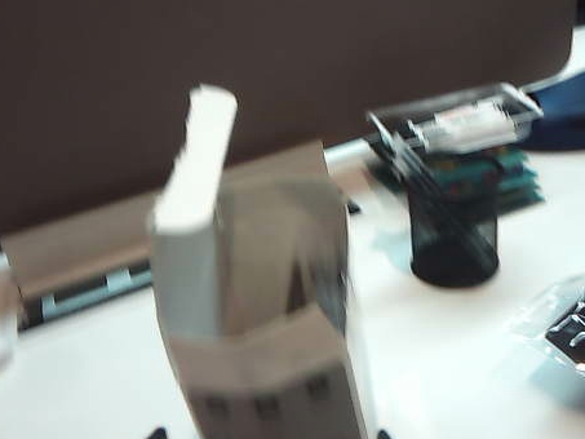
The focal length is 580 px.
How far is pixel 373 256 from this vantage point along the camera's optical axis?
59.6 cm

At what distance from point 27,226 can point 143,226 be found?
4.88 inches

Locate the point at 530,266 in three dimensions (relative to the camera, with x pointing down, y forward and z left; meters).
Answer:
(0.044, 0.539, -0.223)

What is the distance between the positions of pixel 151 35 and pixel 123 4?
1.55 inches

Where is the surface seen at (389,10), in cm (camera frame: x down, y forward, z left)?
(-25.2, 70.3, -11.7)

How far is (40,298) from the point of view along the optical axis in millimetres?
634

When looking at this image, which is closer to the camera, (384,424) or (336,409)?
(336,409)

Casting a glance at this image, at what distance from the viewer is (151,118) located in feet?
2.175

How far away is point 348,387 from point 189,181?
11.6cm

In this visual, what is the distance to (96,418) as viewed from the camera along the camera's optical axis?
476 millimetres

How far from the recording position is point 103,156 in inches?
26.17

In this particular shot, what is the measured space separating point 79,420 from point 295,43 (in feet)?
1.476

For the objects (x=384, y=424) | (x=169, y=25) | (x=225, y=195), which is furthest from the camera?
(x=169, y=25)

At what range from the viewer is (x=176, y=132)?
0.680 m

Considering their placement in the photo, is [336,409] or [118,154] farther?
[118,154]

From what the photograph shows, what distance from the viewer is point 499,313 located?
49.4cm

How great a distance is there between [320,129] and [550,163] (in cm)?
28.4

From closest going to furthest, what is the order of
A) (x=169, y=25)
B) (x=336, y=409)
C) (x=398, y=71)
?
1. (x=336, y=409)
2. (x=169, y=25)
3. (x=398, y=71)

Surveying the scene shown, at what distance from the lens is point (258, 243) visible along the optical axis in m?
0.369

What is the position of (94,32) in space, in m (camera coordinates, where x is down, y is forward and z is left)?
(-0.187, 0.603, 0.197)

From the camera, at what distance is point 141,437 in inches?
17.85

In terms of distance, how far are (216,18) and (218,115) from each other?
0.391 m

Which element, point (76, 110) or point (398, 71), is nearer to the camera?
point (76, 110)
